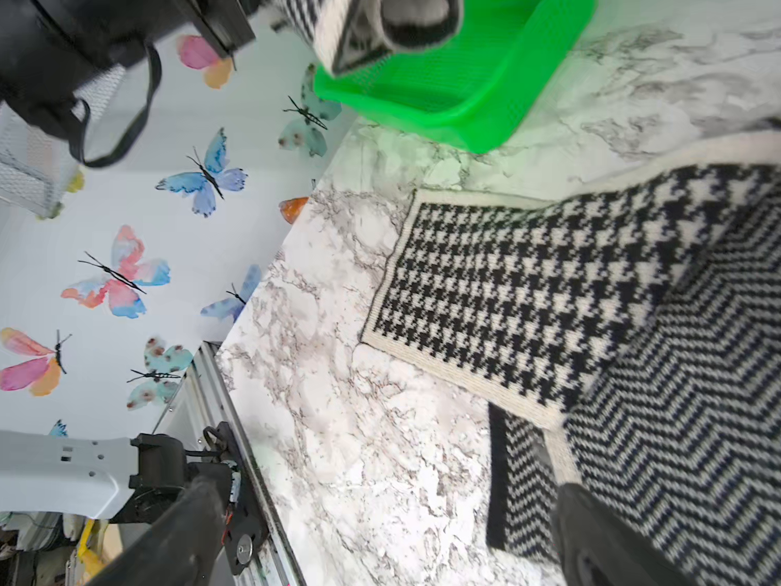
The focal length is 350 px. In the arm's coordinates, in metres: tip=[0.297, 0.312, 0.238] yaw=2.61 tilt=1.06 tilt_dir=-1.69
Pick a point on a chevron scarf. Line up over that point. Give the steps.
Chevron scarf: at (694, 402)
Where the gripper would land: (557, 501)
Gap right in the picture ≈ 0.095 m
Gap up in the picture ≈ 0.054 m
Picture right, in the arm's axes = (cos(yaw), sin(yaw)) = (cos(2.61), sin(2.61)) = (-0.862, 0.507)
Picture up, in the arm's axes = (-sin(yaw), cos(yaw)) = (-0.507, -0.862)
Move = gap right × picture right + gap up × picture up = 0.095 × (-0.862, 0.507) + 0.054 × (-0.507, -0.862) = (-0.109, 0.002) m
Target = tip + move = (0.297, 0.312) + (-0.109, 0.002) = (0.188, 0.314) m
Distance to move = √((-0.109)² + 0.002²) = 0.109 m
Lined up to begin with (within 0.02 m)? 0.109 ≥ 0.02, so no
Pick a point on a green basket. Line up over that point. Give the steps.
Green basket: at (469, 115)
Where the gripper would land: (557, 501)
Gap right in the picture ≈ 0.005 m (as if seen from straight overhead; perspective puts the point's pixel left of the landing spot)
Gap up in the picture ≈ 0.303 m
Picture right, in the arm's axes = (cos(yaw), sin(yaw)) = (cos(2.61), sin(2.61)) = (-0.862, 0.507)
Picture up, in the arm's axes = (-sin(yaw), cos(yaw)) = (-0.507, -0.862)
Move = gap right × picture right + gap up × picture up = 0.005 × (-0.862, 0.507) + 0.303 × (-0.507, -0.862) = (-0.158, -0.259) m
Target = tip + move = (0.297, 0.312) + (-0.158, -0.259) = (0.139, 0.053) m
Distance to move = √((-0.158)² + (-0.259)²) = 0.303 m
Lined up to begin with (within 0.02 m)? 0.303 ≥ 0.02, so no
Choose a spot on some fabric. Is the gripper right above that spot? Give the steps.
Fabric: at (718, 432)
Where the gripper would land: (557, 501)
Gap right in the picture ≈ 0.101 m
Gap up in the picture ≈ 0.036 m
Picture right, in the arm's axes = (cos(yaw), sin(yaw)) = (cos(2.61), sin(2.61)) = (-0.862, 0.507)
Picture up, in the arm's axes = (-sin(yaw), cos(yaw)) = (-0.507, -0.862)
Move = gap right × picture right + gap up × picture up = 0.101 × (-0.862, 0.507) + 0.036 × (-0.507, -0.862) = (-0.105, 0.020) m
Target = tip + move = (0.297, 0.312) + (-0.105, 0.020) = (0.192, 0.332) m
Distance to move = √((-0.105)² + 0.020²) = 0.107 m
Lined up (within 0.02 m)? 0.107 ≥ 0.02, so no
